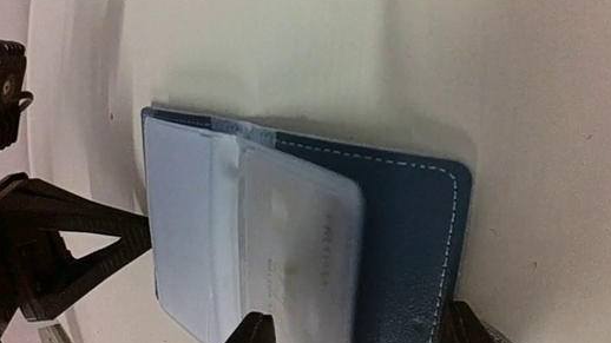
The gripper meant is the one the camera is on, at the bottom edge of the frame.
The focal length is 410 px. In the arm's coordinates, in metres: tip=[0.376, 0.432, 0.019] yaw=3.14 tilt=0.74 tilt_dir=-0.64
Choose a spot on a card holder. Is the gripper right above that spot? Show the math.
Card holder: at (411, 243)
Where the gripper would land: (378, 308)
Gap right in the picture ~ 0.009 m
Gap up in the picture ~ 0.021 m
Picture right, in the arm's axes = (cos(yaw), sin(yaw)) = (cos(3.14), sin(3.14)) = (-1.000, 0.002)
Picture up, in the arm's axes = (-sin(yaw), cos(yaw)) = (-0.002, -1.000)
Move = gap right * picture right + gap up * picture up = 0.009 * (-1.000, 0.002) + 0.021 * (-0.002, -1.000) = (-0.009, -0.021) m
Target = tip + move = (0.376, 0.432) + (-0.009, -0.021) = (0.367, 0.411) m
Distance to move = sqrt((-0.009)**2 + (-0.021)**2) = 0.023 m
Lined up (within 0.02 m)? 0.023 >= 0.02, so no
